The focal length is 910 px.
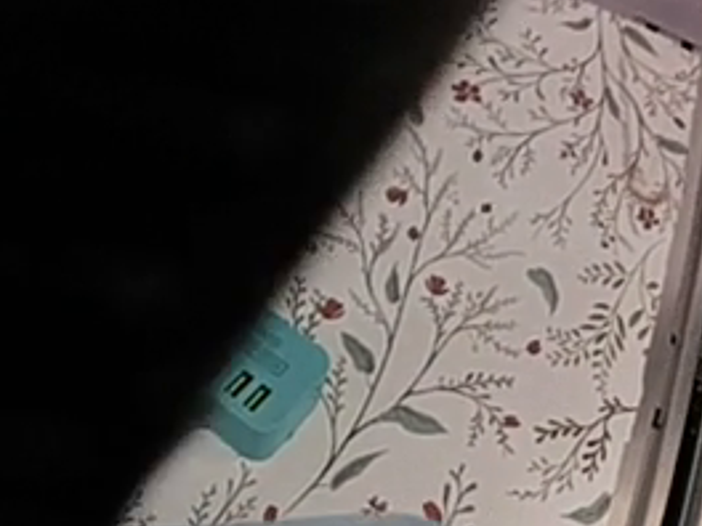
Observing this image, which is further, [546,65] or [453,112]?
[546,65]

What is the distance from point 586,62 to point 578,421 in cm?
26.2

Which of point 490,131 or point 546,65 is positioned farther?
point 546,65

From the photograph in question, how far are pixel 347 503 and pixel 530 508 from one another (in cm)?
8.4

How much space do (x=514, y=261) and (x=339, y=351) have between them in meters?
0.112

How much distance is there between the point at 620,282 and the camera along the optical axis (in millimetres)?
474

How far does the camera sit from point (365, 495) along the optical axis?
0.381 meters

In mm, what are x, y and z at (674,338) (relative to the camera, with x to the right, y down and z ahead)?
(173, 39, 465)

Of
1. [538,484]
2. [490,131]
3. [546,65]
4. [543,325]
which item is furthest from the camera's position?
[546,65]

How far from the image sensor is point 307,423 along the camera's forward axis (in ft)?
1.295

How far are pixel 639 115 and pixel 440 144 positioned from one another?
0.479 feet

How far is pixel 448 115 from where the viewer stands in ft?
1.707

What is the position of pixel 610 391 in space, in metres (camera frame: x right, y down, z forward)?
(0.129, 0.062, 0.434)

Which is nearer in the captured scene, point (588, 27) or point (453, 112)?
point (453, 112)

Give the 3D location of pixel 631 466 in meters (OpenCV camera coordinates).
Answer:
(0.136, 0.096, 0.415)

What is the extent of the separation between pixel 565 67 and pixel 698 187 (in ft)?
0.373

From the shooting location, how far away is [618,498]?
40.3cm

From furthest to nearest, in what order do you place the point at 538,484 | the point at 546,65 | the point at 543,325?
the point at 546,65 > the point at 543,325 > the point at 538,484

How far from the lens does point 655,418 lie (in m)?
0.434

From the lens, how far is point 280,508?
1.213 ft

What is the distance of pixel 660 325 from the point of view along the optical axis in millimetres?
466

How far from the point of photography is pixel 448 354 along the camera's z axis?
1.405ft

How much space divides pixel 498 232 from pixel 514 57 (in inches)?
5.75
